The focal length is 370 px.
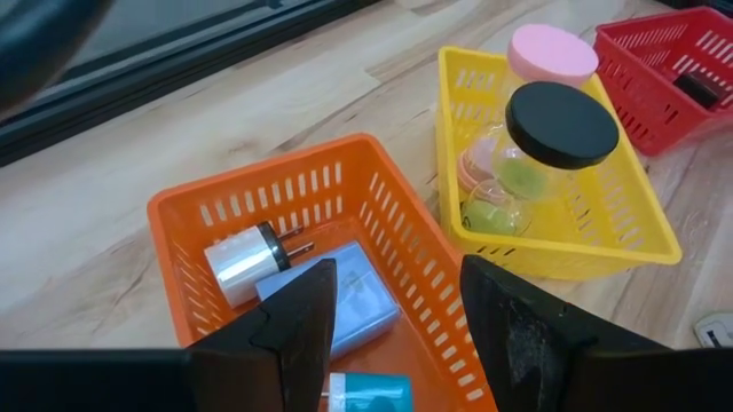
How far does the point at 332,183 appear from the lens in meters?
0.205

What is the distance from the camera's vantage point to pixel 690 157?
0.306m

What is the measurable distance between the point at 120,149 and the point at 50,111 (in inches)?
1.77

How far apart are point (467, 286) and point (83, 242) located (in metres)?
0.214

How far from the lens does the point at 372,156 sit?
0.194 metres

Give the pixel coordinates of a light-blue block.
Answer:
(343, 291)

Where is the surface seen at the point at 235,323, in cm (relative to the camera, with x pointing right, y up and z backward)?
(-2.4, -2.0, -6.6)

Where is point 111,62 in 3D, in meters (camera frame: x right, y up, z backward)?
(-1.097, 0.630, -1.564)

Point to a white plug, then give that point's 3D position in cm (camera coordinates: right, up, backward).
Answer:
(245,258), at (-5.9, -2.3, -17.7)

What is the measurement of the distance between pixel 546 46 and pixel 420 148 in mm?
112

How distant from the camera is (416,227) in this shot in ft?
0.580

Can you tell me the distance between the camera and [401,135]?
0.282 metres

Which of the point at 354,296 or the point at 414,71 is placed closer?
the point at 354,296

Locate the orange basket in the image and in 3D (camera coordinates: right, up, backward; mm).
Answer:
[194,212], at (-82, -1, -174)

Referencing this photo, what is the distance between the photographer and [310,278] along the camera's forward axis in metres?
0.088

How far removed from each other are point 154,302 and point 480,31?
0.378m

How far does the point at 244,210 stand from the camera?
188mm

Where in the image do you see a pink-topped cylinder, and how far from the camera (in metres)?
[553, 52], 0.181 metres

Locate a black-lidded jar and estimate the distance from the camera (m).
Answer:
(562, 126), 0.151 m

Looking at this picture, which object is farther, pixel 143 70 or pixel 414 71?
pixel 414 71

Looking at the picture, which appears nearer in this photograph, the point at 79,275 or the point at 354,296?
the point at 354,296

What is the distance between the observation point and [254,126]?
27.0cm
